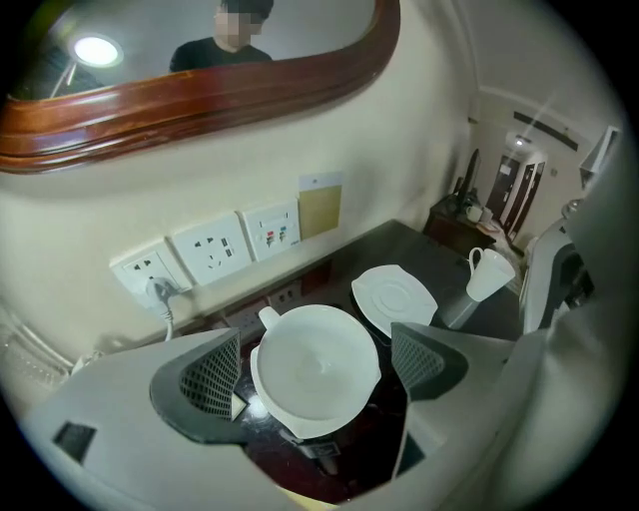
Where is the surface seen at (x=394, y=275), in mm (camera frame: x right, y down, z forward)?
(154, 47, 278)

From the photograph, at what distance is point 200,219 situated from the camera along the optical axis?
15.7cm

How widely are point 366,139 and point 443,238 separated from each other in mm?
1082

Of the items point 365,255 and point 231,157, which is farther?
point 365,255

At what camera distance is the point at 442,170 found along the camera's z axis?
2.443 feet

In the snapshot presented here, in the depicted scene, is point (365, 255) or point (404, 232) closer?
point (365, 255)

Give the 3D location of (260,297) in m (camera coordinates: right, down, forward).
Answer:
(-0.101, 0.081, 0.251)

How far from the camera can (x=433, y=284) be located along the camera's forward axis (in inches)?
10.70

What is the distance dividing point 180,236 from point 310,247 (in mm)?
225

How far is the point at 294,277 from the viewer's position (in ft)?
0.957

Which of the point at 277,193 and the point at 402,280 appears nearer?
the point at 277,193

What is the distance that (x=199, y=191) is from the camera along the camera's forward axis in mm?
142

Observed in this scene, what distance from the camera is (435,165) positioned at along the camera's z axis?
23.79 inches

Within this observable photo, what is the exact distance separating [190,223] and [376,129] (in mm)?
382

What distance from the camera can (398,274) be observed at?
279 mm

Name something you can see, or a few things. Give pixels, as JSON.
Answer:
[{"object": "white cup", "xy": [317, 370]}]

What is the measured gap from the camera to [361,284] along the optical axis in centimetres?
25.9

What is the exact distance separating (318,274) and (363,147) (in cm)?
28.1
